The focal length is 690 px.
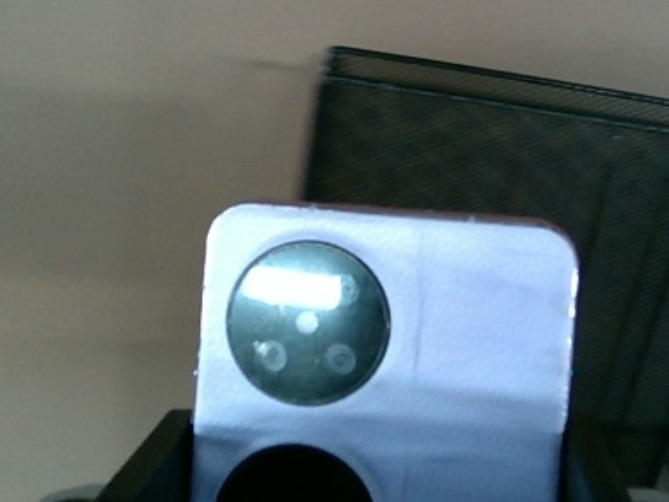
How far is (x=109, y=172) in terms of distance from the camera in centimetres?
34.2

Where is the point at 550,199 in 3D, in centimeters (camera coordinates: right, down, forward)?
(11.2, -2.6, 34.5)

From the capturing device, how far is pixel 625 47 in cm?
31.4

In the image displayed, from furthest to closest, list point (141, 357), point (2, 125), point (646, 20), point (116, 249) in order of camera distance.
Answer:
point (141, 357), point (116, 249), point (2, 125), point (646, 20)

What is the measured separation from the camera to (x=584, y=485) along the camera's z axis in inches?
4.77

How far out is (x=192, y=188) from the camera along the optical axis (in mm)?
346

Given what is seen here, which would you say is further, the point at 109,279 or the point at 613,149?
the point at 109,279

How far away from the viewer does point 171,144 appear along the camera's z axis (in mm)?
337

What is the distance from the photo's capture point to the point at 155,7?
0.309 m

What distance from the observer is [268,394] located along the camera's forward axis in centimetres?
14.0

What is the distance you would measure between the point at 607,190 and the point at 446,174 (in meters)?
0.087

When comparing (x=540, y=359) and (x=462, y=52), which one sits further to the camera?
(x=462, y=52)

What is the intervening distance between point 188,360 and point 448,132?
0.607 ft

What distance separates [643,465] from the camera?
421 millimetres

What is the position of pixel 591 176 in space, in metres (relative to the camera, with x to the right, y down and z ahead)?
(0.133, -0.038, 0.340)

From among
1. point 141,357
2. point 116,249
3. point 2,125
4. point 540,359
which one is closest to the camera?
point 540,359

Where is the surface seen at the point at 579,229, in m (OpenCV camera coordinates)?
(0.130, -0.011, 0.353)

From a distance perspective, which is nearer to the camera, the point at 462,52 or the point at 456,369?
the point at 456,369

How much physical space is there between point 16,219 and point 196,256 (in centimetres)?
8.5

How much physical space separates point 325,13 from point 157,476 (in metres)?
0.231

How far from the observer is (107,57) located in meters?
0.319

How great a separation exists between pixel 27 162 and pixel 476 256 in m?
0.271

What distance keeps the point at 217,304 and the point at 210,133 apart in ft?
0.680
